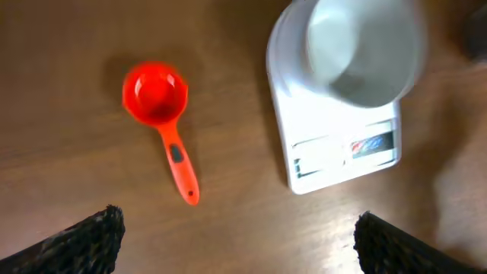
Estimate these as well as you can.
**Question:** To put the scoop at 158,96 where the bowl at 365,49 is, should it go right or left in the photo?
**Answer:** right

**Question:** Taking the scoop at 158,96 as reference, does the scale at 334,148 lie to the right or left of it in the picture?
**Answer:** right

**Question:** Up or down: where is the scoop at 158,96 in the image relative to the bowl at 365,49?
**Answer:** down

**Question:** Picture the gripper moving 7.3 cm forward the way it points: would its fingertips end up short of the scoop at 158,96? Yes or no?
**Answer:** yes

**Question:** with the scoop at 158,96 as reference, is the scale at 334,148 up or down in the image
**Answer:** down

**Question:** Moving the gripper 30 cm ahead, are its fingertips left short of the scale at 334,148? Yes or no?
**Answer:** no

